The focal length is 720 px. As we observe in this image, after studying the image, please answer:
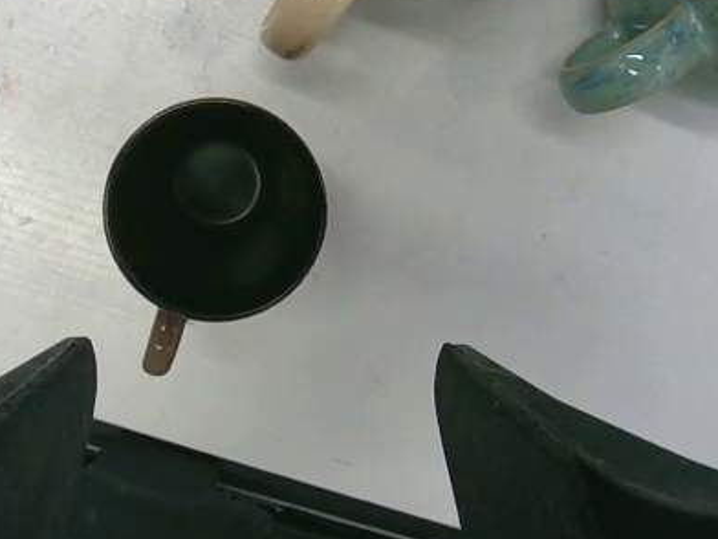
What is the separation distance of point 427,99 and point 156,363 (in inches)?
6.07

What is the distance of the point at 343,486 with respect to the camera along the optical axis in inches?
13.37

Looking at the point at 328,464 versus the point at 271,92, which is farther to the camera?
the point at 328,464

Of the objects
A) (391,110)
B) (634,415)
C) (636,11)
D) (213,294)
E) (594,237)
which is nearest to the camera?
(213,294)

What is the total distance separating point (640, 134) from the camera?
1.054 ft

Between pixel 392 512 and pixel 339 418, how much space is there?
0.187 ft

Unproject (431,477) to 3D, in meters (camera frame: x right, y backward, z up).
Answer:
(0.033, -0.347, -0.098)

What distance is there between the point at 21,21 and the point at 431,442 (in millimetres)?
252

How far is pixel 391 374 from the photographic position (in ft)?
1.08

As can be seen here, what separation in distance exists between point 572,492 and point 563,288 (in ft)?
0.84

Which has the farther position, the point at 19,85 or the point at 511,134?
the point at 511,134

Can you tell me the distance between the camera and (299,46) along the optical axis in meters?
0.22

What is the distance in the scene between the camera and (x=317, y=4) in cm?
21.2

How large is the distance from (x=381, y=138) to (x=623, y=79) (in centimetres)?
9.6

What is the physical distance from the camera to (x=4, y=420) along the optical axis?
0.303ft

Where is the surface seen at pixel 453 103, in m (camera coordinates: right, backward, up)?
(0.038, -0.302, 0.068)

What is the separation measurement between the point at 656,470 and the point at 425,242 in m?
0.23

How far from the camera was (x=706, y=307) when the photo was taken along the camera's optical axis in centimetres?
34.9

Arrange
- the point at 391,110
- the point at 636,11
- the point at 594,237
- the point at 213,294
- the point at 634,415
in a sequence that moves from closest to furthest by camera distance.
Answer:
the point at 213,294 → the point at 636,11 → the point at 391,110 → the point at 594,237 → the point at 634,415

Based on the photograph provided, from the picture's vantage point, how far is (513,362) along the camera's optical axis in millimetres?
338

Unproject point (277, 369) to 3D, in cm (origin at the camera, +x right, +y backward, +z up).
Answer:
(-3.6, -31.8, -4.4)

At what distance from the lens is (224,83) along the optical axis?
28.3cm
